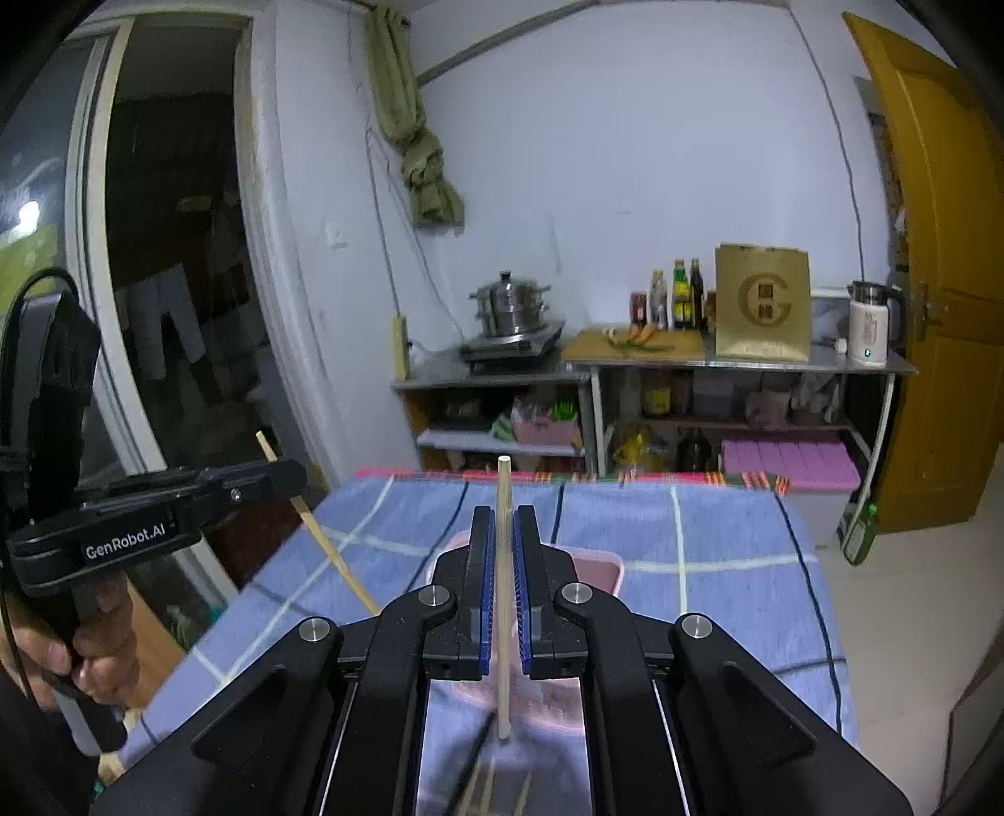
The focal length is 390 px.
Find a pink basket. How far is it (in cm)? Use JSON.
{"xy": [552, 703], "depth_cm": 24.0}
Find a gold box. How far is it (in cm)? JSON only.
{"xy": [761, 301], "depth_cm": 82.9}
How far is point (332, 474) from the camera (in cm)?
132.1
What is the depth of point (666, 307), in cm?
133.1
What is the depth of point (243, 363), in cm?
276.5
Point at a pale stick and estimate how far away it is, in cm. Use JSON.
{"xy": [298, 503], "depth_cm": 16.9}
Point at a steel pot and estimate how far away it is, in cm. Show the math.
Pixel: (510, 304)
Edge pixels: (478, 310), (541, 296)
Span in pixels = sqrt((541 - 478)**2 + (310 - 296)**2) = 65 px
Real span ~ 23.0 cm
Distance = focal length * real span / span in pixels = 390 * 23.0 / 65 = 138.0 cm
